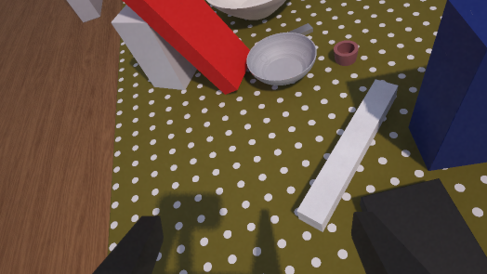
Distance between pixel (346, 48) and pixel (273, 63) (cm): 10.5
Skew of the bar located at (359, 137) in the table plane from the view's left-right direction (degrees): 54
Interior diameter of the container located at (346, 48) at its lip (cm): 2.3
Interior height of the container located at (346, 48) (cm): 1.7
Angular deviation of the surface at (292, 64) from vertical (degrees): 90
